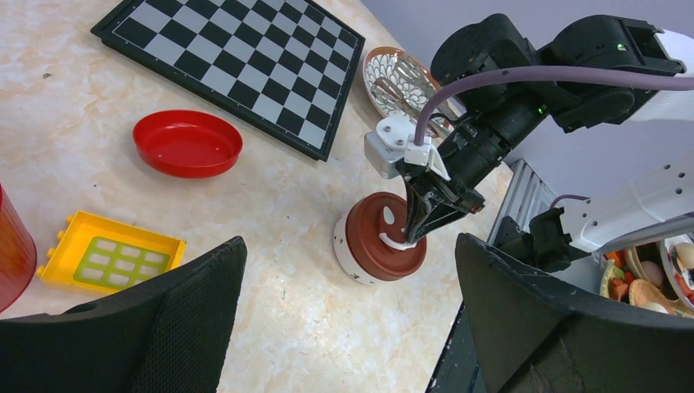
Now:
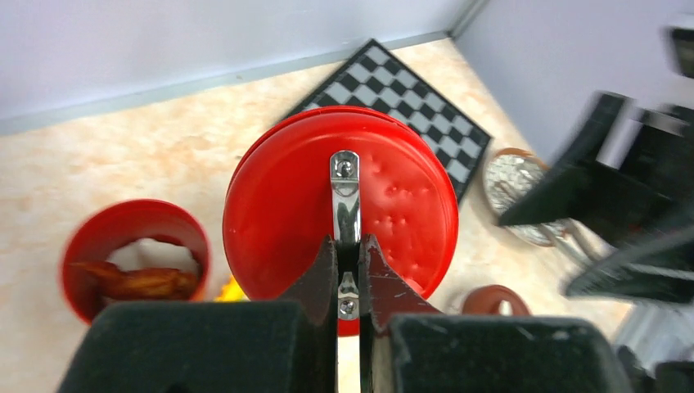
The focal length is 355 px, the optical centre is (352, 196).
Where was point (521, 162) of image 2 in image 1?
[396, 61]
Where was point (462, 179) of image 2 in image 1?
[340, 82]
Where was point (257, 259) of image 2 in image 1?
moved
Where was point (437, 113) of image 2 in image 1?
[302, 14]
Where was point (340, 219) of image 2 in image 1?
moved
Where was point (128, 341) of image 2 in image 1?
on the gripper
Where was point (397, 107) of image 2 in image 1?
[253, 7]
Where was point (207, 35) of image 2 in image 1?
out of view
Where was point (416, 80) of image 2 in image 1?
out of view
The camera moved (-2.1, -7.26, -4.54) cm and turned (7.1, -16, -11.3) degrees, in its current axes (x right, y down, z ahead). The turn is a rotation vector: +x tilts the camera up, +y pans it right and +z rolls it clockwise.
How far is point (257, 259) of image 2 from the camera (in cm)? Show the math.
Match in image 1: it moved, so can't triangulate
Depth by eye ≈ 14.5 cm
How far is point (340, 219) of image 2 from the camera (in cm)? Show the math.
Match in image 1: it moved, so can't triangulate
Depth by eye ≈ 13.6 cm
